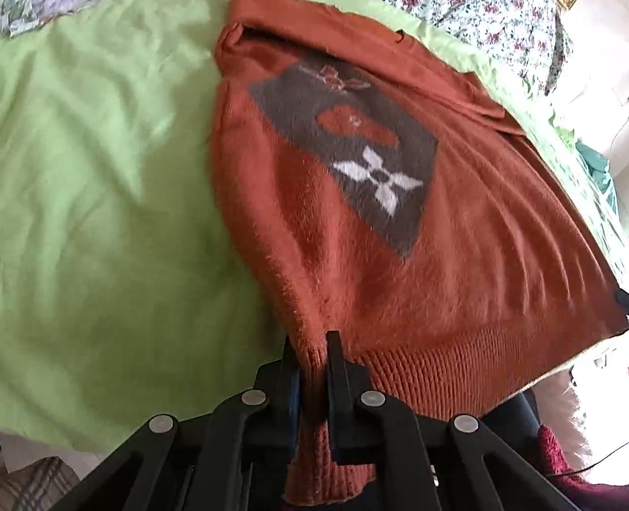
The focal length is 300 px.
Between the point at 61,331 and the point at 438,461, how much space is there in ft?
0.465

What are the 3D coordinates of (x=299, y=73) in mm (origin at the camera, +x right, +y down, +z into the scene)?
(-13, -162, 234)

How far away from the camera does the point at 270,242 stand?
128 mm

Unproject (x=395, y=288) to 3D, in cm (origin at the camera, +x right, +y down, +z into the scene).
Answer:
(4.3, 1.8, 15.7)

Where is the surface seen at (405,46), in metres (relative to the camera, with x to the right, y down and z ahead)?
(0.161, -0.370, 0.425)

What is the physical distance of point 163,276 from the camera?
0.385 ft

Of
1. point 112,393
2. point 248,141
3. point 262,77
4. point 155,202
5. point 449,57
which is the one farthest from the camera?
point 449,57

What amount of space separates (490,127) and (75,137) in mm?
490

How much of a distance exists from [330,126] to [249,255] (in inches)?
5.07

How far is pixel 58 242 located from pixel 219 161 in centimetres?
9.3

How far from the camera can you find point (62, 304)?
9.3 cm

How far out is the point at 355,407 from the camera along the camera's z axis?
76 mm

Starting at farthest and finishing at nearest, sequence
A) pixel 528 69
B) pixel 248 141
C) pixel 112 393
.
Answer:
pixel 528 69 → pixel 248 141 → pixel 112 393

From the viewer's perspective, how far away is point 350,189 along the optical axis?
0.584 feet

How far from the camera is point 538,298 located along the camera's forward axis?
8.45 inches

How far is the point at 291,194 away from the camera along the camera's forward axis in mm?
159

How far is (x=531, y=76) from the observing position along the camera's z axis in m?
0.649

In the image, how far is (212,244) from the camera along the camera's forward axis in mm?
133

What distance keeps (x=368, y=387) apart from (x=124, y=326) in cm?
9.5

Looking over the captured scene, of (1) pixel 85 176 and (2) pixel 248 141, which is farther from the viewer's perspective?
(2) pixel 248 141

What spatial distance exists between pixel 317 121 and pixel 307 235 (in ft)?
0.331

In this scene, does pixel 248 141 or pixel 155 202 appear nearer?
pixel 155 202
